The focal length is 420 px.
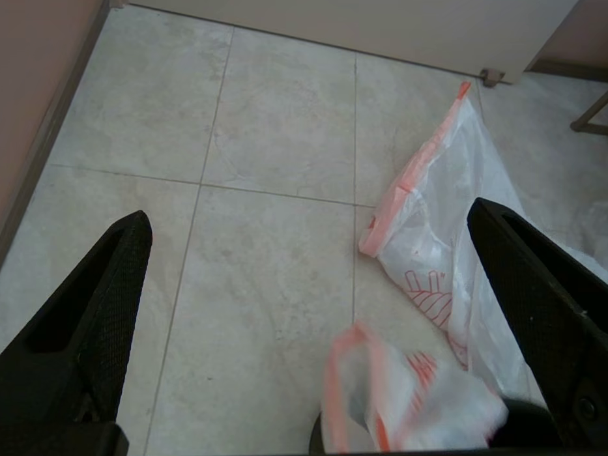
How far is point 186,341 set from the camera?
68.1 centimetres

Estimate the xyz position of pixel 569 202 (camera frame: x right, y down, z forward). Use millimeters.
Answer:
(578, -54, 964)

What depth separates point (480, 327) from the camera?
690mm

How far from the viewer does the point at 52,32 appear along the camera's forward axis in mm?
806

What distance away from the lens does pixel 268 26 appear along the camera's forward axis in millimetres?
1084

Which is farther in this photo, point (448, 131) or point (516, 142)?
point (516, 142)

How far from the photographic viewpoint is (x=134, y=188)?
0.806 m

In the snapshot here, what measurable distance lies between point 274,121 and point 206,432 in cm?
64.2

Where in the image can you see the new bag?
[412, 400]

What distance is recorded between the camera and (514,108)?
1113 millimetres

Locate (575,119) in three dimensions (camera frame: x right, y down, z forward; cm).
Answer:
(68.3, -27.4, 111.8)

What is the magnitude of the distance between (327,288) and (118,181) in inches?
17.86

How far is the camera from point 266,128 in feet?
3.070

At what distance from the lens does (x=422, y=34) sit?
1069mm

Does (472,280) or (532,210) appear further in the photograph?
(532,210)

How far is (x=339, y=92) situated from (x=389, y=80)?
151 mm

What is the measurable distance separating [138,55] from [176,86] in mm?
131

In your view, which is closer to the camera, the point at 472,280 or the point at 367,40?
the point at 472,280
